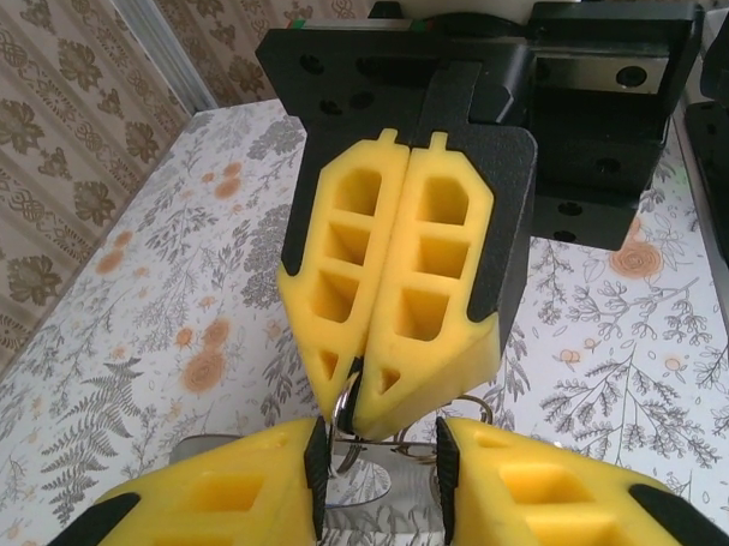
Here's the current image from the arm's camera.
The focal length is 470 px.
straight-line distance the spot at column 123, row 357 to the spot at column 60, row 449 (cm) = 10.0
depth of the spot at column 123, row 357 (cm) = 50.1
range to the spot at column 109, row 486 (cm) = 40.6
depth reading for the spot at column 396, row 28 (cm) = 11.1
proximity winner the spot at column 542, row 364 vs the spot at column 41, row 394 = spot at column 542, row 364
the spot at column 60, row 449 camera distance (cm) = 44.9
